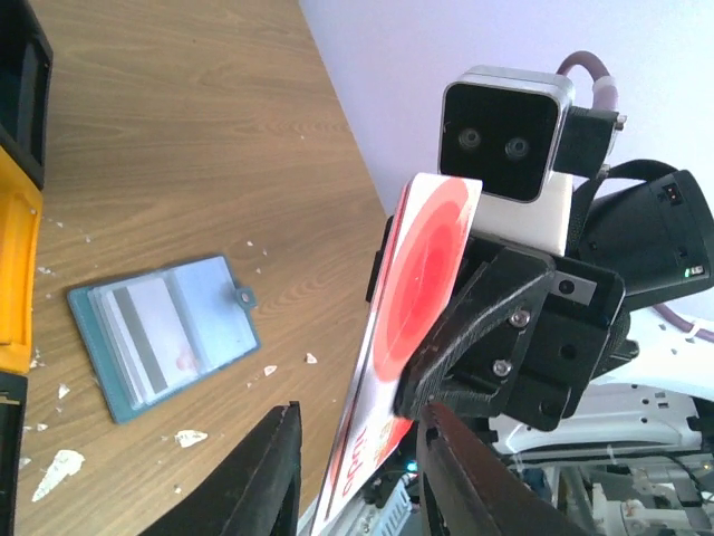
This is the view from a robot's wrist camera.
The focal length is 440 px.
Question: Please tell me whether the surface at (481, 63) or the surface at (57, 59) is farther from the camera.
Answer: The surface at (481, 63).

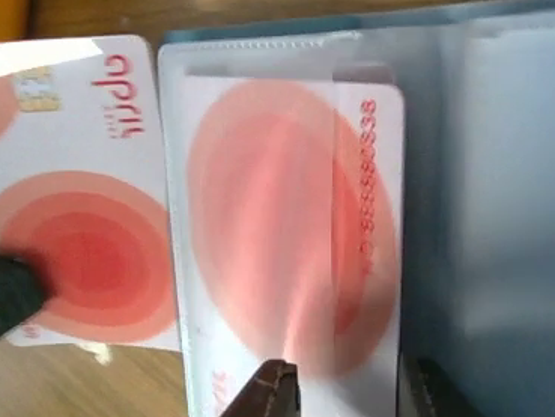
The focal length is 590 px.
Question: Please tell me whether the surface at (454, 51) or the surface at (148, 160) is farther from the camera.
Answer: The surface at (148, 160).

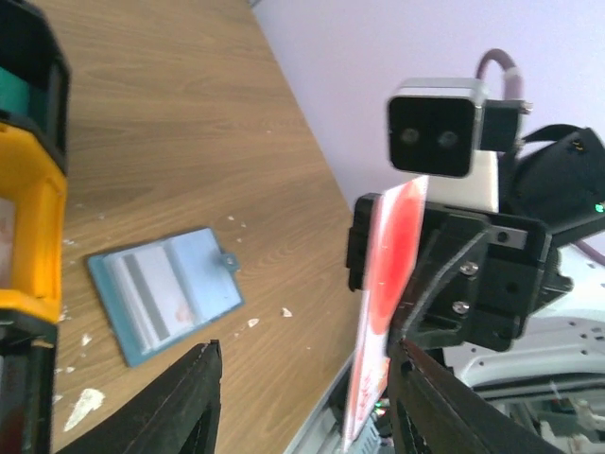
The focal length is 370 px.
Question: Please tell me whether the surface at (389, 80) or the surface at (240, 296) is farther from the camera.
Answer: The surface at (389, 80).

